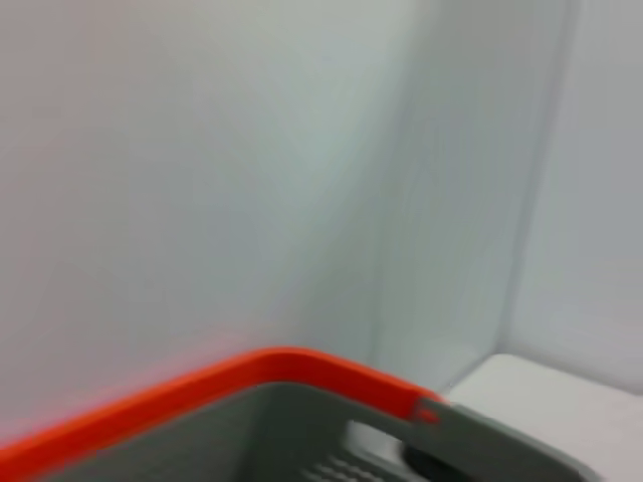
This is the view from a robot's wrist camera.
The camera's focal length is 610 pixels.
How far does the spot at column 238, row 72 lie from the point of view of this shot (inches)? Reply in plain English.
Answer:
It's about 14.9 inches away.
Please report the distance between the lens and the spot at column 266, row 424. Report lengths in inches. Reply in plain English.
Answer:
About 17.8 inches.
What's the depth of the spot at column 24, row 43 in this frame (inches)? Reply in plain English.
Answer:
Roughly 10.9 inches from the viewpoint.
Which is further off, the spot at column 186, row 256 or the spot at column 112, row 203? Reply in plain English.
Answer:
The spot at column 186, row 256 is the farther one.
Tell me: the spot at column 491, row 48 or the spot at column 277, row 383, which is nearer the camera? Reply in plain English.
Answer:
I'd say the spot at column 277, row 383.
